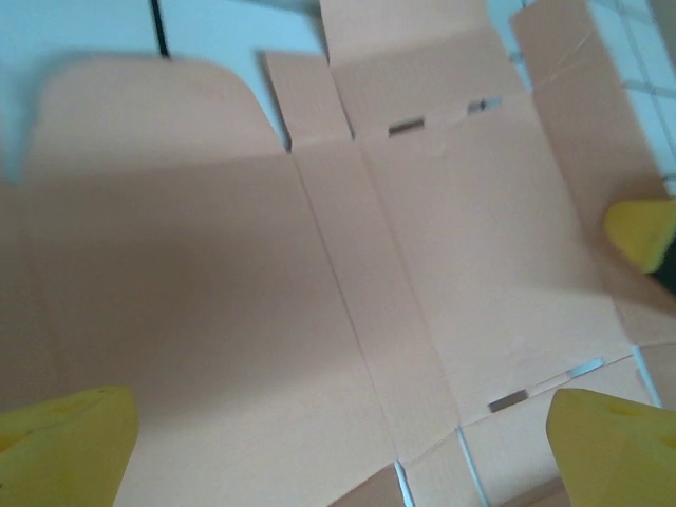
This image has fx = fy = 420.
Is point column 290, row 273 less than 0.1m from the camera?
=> no
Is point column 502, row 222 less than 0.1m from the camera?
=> no
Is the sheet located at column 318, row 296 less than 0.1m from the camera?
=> no
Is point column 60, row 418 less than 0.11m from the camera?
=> yes
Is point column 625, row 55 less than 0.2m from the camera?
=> no
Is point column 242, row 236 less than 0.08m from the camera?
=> no
